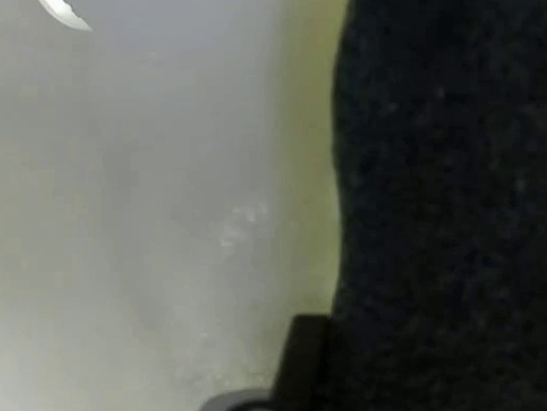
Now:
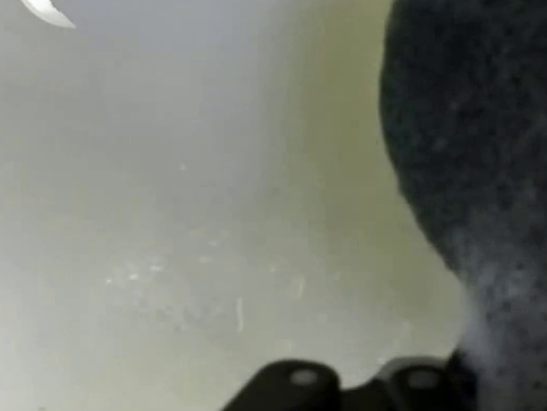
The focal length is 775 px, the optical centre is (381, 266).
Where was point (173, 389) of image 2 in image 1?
out of view
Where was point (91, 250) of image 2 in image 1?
[95, 270]
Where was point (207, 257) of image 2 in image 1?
[229, 277]
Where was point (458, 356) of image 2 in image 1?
moved
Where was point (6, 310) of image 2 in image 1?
out of view
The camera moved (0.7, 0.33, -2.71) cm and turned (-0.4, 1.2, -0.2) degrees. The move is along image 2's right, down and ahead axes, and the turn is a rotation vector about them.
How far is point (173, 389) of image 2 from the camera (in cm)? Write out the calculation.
In image 1: out of view, so can't triangulate
Depth ≈ 20.1 cm
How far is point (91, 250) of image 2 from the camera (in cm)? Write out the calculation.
In image 1: (95, 270)
Lens distortion: small
Without the rotation = (95, 270) rotated by (0.4, -1.2, 0.2) degrees = (76, 264)
Shift in x = 76 − 91 = -15 px
Pixels from centre = 76 − 381 = -305 px
Depth = (focal length × move right − pixels from centre × move ahead) / shift = (775 × 0.7 − (-305) × (-2.71)) / (-15) = (542.5 − 826.55) / (-15) = -284.05 / (-15) = 18.9 cm
